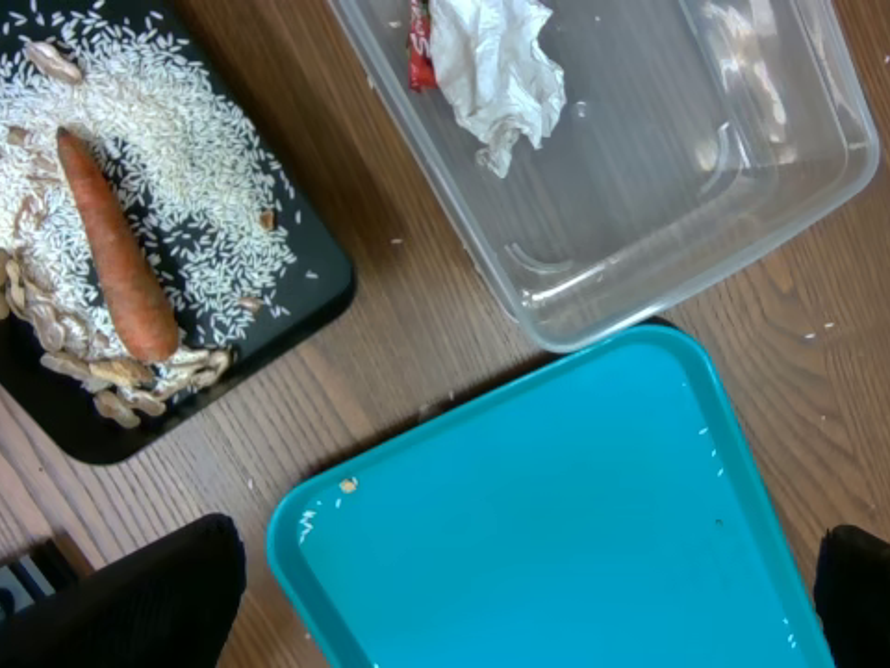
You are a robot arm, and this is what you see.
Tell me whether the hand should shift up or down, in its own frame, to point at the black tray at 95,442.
down

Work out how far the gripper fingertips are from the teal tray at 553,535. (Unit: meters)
approx. 0.321 m

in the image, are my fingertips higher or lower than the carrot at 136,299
lower

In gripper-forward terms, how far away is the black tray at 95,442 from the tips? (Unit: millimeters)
approx. 205 mm

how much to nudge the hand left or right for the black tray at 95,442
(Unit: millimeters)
left: 248 mm

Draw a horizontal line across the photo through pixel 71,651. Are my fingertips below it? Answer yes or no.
no

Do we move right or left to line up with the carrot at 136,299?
left

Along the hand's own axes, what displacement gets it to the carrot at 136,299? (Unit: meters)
left: 0.208 m / down: 0.048 m / forward: 0.218 m

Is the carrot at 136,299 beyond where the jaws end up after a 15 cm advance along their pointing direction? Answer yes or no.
yes

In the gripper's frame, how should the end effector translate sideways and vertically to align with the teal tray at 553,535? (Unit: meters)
right: 0.014 m / down: 0.223 m

